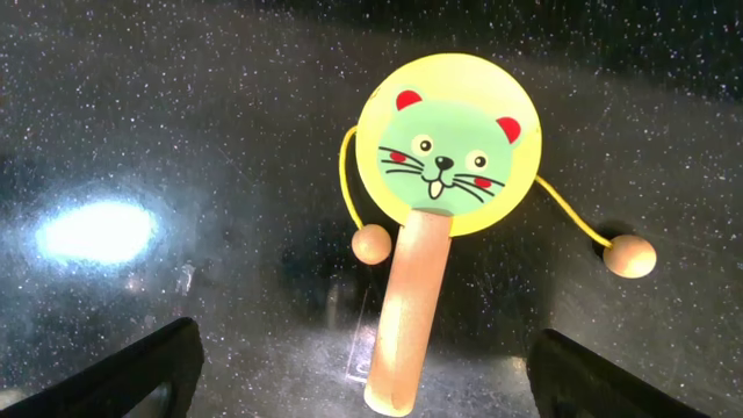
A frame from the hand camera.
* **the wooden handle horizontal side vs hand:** Right.
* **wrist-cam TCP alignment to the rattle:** Right: 0.020 meters and up: 0.022 meters.
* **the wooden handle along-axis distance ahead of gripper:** 0.005 meters.
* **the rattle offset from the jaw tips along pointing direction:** 0.018 meters.
